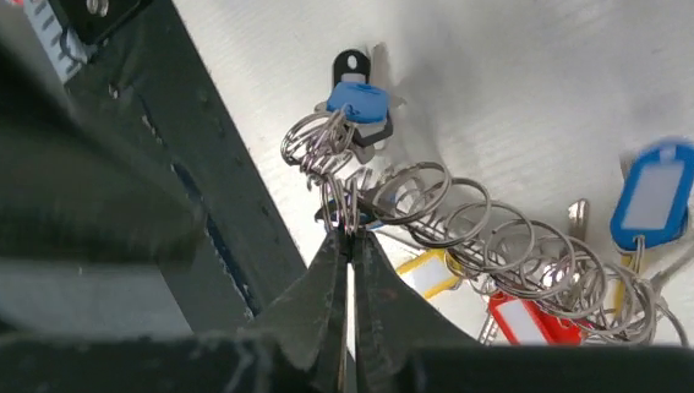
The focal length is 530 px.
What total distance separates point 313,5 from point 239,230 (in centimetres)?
15.1

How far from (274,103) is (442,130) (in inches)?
3.83

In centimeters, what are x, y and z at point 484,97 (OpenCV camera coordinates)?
(6.3, -4.6, 24.0)

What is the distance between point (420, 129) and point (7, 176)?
0.199m

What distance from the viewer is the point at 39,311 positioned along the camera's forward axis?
496 mm

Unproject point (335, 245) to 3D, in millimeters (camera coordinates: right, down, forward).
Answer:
(-3, 12, 128)

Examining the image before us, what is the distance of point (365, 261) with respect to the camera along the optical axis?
115 millimetres

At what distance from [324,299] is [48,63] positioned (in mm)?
368

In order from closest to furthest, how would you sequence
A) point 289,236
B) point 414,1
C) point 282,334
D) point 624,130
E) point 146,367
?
point 146,367 < point 282,334 < point 624,130 < point 414,1 < point 289,236

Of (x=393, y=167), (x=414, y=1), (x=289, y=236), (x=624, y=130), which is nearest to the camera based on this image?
(x=624, y=130)

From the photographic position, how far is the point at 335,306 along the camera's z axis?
92mm

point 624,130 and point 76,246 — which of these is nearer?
point 76,246

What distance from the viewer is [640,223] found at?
0.217m

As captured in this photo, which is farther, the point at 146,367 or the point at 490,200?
the point at 490,200

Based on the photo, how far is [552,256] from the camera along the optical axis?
24.8 cm

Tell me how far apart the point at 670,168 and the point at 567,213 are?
49 mm

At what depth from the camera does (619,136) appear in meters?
0.219

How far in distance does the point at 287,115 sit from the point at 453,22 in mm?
106

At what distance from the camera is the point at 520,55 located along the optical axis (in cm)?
22.6

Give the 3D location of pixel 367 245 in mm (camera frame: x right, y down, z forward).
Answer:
(5, 12, 127)

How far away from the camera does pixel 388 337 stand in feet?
0.251

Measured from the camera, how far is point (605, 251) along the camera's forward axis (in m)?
0.238

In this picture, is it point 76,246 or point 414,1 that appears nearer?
point 76,246
